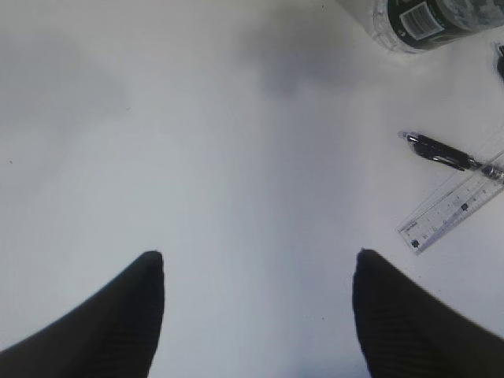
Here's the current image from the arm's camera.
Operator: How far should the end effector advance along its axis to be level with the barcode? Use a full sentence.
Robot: The axial distance from the jaws to the barcode is 6.5 in.
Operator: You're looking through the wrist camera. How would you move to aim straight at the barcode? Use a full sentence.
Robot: The lateral and vertical move bringing the gripper in line with the barcode is 4.1 in right and 2.9 in up.
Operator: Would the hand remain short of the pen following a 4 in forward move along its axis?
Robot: yes
